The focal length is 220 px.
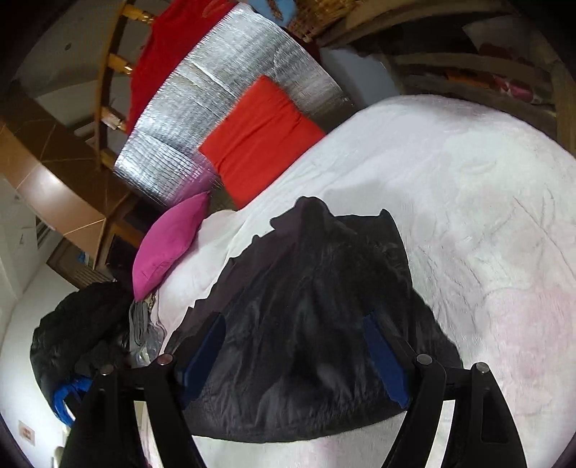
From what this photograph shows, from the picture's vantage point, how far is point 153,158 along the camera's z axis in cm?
80.1

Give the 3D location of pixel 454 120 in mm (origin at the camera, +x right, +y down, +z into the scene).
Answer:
(276, -225, 246)

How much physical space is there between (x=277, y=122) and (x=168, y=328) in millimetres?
853

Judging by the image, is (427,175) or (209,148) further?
(209,148)

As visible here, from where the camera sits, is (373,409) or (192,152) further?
(192,152)

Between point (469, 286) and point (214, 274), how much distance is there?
587 mm

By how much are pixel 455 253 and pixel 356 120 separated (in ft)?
1.566

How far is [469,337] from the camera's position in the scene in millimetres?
130

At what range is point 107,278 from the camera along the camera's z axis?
0.922m

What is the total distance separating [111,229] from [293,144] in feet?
2.930

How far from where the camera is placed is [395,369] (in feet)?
0.233

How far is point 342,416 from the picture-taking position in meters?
0.130

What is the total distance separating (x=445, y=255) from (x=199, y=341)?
0.222 m

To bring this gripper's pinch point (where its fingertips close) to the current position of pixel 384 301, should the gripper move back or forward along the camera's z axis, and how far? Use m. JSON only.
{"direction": "forward", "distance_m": 0.033}

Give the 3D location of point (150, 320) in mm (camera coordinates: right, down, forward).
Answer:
(-558, 268, 721)

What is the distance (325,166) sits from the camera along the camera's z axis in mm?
451

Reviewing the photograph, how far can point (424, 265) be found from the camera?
196mm

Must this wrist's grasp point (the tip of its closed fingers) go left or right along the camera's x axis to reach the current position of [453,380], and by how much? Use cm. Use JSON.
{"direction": "right", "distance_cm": 6.1}

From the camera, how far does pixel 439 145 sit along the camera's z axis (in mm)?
250

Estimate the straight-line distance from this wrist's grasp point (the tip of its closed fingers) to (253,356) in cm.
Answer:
10.4

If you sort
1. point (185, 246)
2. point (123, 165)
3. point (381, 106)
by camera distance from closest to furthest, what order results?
point (381, 106) < point (185, 246) < point (123, 165)

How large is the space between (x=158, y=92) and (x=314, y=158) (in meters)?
0.725

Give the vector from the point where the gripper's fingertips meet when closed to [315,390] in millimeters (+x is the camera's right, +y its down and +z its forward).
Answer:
(18, 72, 22)

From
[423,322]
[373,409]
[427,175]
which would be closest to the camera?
[373,409]

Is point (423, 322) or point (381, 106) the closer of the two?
point (423, 322)

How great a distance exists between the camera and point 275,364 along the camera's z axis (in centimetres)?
18.1

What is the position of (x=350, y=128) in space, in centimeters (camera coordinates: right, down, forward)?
(15.2, -32.0, 48.9)
